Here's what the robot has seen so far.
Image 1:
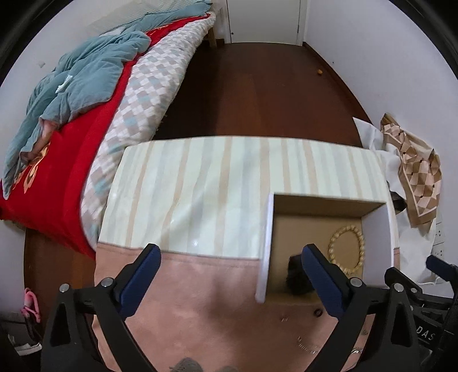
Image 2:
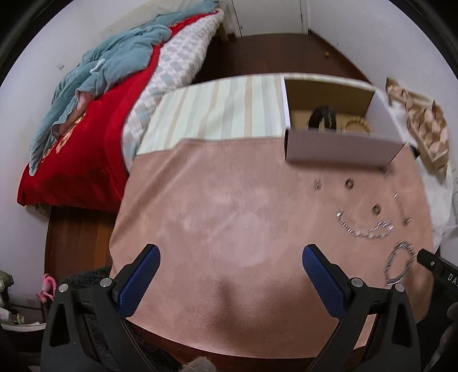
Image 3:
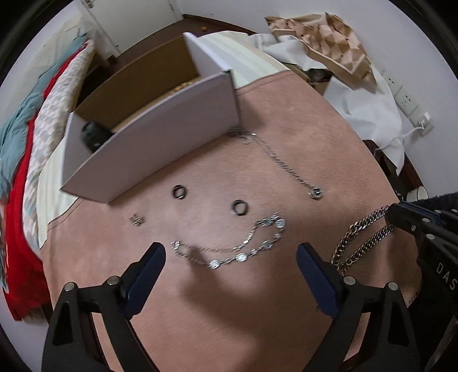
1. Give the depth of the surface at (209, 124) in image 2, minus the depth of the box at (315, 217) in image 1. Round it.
2 inches
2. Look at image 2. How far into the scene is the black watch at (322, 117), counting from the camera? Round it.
7 inches
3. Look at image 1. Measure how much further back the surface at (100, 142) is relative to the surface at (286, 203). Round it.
4 inches
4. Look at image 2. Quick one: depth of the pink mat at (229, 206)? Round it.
9 inches
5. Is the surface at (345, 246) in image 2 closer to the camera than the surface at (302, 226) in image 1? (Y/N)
Y
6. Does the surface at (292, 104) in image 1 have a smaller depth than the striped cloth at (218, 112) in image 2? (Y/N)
N
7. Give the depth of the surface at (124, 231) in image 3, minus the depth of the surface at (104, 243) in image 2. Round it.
-25 inches
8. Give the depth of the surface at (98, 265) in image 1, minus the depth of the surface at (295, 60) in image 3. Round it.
-10 inches
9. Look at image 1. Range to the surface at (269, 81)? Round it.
43 inches
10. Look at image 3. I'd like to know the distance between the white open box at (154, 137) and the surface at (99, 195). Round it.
4 inches
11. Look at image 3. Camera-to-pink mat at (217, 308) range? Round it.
5 inches
